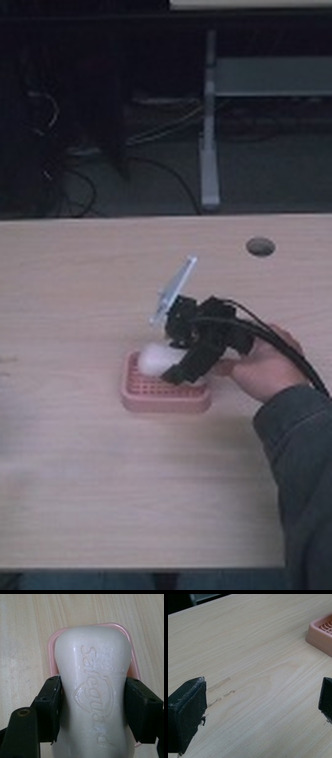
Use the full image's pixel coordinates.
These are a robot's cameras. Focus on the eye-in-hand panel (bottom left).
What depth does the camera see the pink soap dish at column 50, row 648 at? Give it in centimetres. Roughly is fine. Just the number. 14
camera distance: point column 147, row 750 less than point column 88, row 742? No
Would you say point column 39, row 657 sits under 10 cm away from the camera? No
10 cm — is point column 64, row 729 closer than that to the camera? Yes
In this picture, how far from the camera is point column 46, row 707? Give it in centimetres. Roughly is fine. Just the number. 6
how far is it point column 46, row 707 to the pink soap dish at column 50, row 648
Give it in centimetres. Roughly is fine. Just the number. 9
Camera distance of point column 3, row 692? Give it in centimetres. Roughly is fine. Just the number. 17
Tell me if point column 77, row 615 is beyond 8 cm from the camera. Yes
